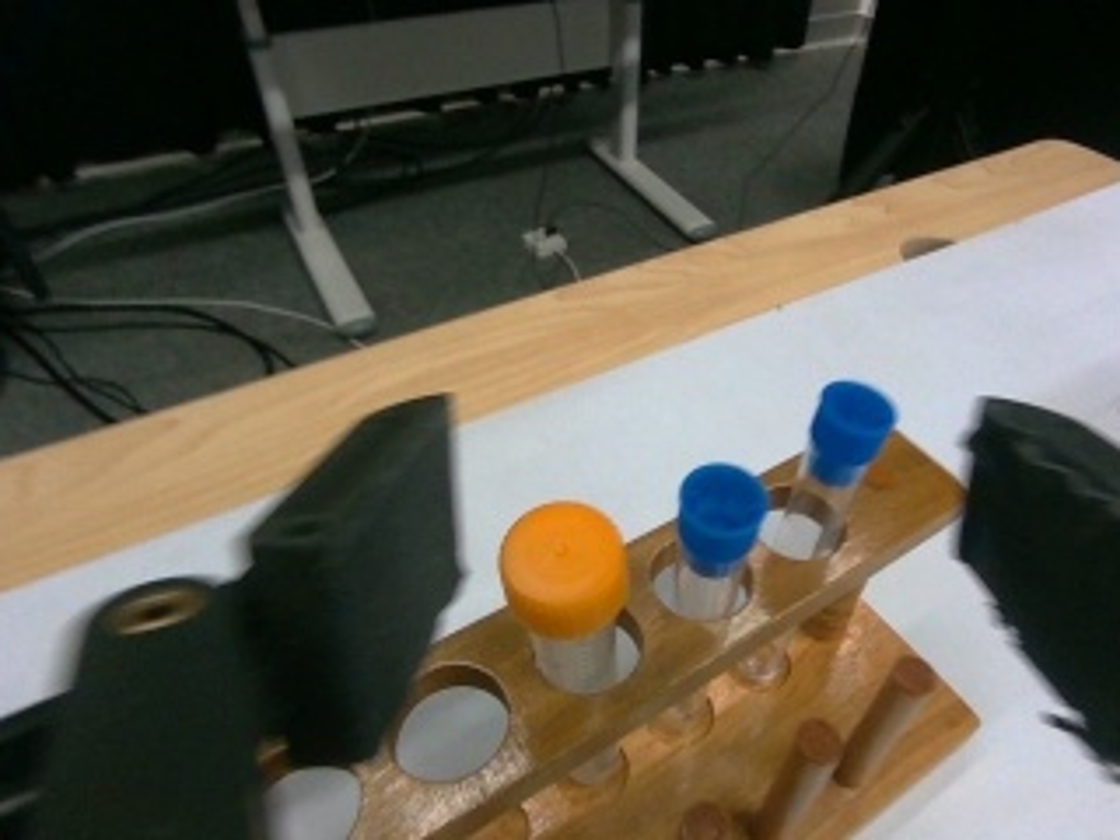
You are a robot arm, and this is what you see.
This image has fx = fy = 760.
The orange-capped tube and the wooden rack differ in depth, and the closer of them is the orange-capped tube.
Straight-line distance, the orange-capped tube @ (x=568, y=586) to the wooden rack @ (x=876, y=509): 4 in.
